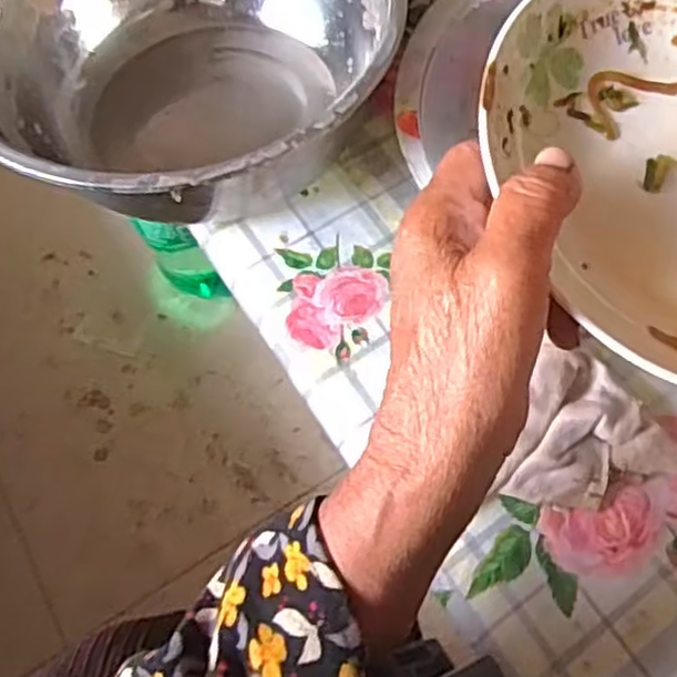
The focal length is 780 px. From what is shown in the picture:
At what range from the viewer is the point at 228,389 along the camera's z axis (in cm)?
89.7

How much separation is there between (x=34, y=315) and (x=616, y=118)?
0.810m

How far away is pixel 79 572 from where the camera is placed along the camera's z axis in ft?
2.729

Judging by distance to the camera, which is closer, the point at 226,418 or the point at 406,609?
the point at 406,609

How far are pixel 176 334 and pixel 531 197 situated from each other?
2.449ft

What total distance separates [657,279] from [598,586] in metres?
0.175

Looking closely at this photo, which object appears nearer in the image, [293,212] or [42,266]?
[293,212]

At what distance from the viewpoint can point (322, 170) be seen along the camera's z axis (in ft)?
1.586

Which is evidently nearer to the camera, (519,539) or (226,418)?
(519,539)

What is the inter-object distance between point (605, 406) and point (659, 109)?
16.0cm

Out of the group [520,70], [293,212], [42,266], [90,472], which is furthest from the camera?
[42,266]

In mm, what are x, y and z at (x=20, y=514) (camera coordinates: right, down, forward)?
(-299, 166, 860)

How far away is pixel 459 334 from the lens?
0.737ft

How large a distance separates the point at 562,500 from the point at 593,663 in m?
0.072

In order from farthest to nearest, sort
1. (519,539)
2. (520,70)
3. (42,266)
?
(42,266)
(519,539)
(520,70)

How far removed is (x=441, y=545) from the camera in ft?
0.854

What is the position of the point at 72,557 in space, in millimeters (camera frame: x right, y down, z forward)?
(-244, 205, 840)

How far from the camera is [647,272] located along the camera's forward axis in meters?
0.266

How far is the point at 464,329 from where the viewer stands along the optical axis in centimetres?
22.3

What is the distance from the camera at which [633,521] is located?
1.241 ft

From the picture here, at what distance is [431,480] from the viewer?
0.232 meters

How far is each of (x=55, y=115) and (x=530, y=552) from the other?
37.0 cm

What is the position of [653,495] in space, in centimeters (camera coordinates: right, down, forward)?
(15.9, 7.9, 38.2)
